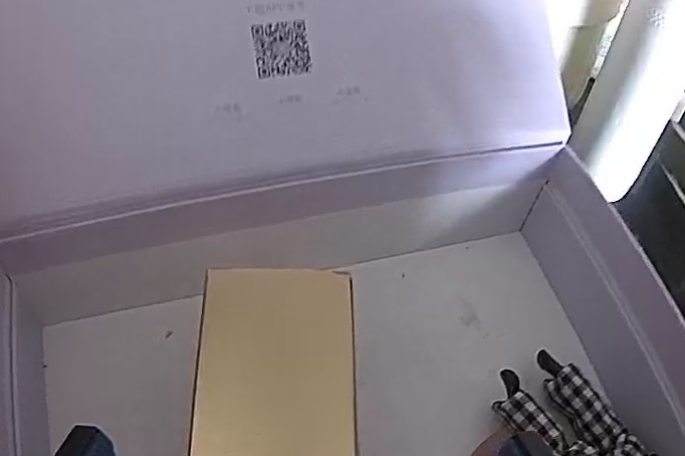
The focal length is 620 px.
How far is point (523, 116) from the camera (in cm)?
22.2
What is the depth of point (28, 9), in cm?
18.1
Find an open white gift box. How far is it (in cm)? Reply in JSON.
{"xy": [634, 295], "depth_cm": 20.4}
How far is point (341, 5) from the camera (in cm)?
20.2
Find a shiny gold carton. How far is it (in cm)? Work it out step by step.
Pixel: (272, 445)
Edges: (188, 446), (358, 446)
Span in the image = 358 - 188 = 170 px
Actual span: about 4.4 cm
Distance from the camera = focal length * actual span / span in the image = 620 * 4.4 / 170 = 16.0 cm
